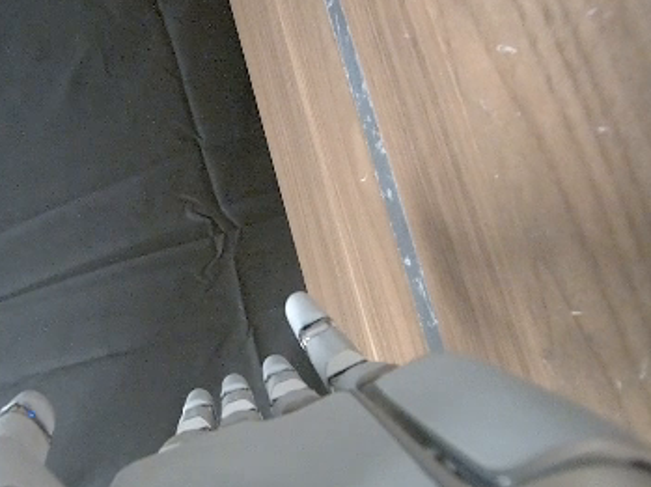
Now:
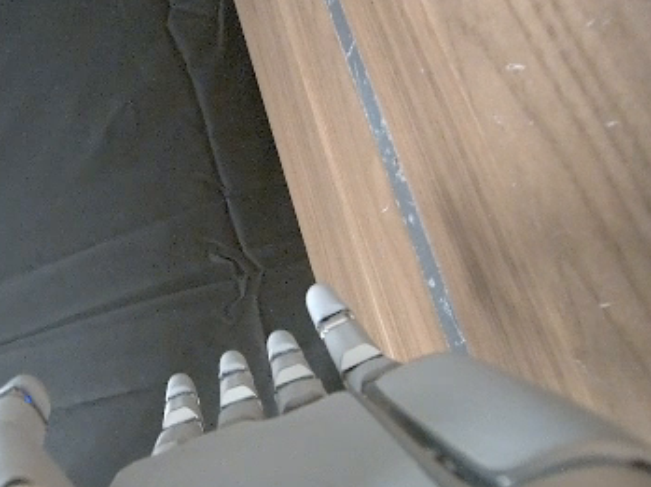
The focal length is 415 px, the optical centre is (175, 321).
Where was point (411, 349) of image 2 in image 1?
[385, 322]
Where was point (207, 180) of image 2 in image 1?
[182, 130]
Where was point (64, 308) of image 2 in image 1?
[36, 272]
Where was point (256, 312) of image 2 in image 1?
[233, 271]
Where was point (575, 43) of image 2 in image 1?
[572, 33]
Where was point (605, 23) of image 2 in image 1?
[606, 15]
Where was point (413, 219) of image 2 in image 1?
[391, 194]
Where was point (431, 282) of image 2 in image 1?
[407, 261]
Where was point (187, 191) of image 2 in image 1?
[161, 143]
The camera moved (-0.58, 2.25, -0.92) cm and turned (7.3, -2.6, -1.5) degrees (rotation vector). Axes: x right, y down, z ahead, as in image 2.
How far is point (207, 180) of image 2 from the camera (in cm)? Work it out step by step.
Match in image 1: (182, 130)
Lens distortion: small, but non-square pixels can throw off triangulation
Estimated depth ≈ 57.8 cm
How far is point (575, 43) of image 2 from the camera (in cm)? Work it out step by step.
Match in image 1: (572, 33)
Lens distortion: small, but non-square pixels can throw off triangulation
Estimated depth ≈ 12.6 cm
